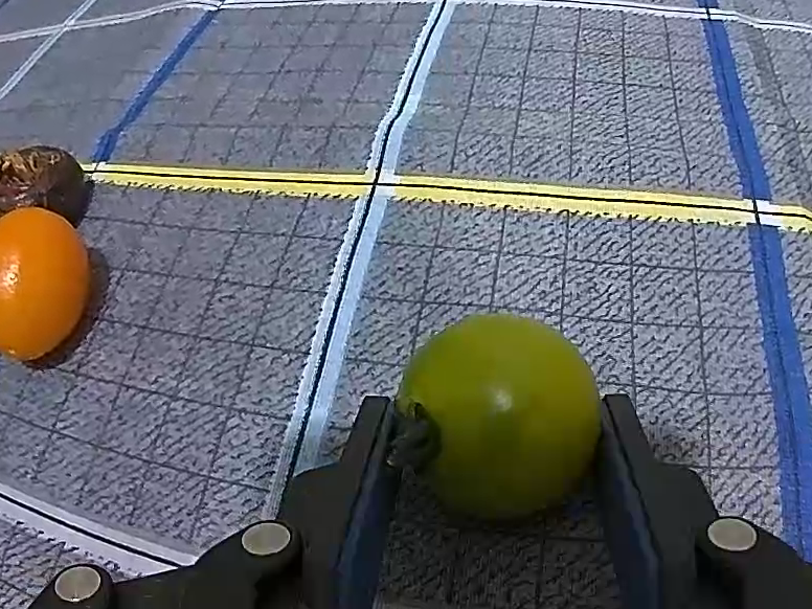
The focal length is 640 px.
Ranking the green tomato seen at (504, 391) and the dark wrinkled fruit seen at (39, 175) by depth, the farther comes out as the dark wrinkled fruit.
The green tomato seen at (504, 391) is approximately 2.8 cm in width.
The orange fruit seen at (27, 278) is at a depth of 12.7 cm.
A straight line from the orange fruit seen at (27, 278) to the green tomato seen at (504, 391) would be 11.8 cm long.
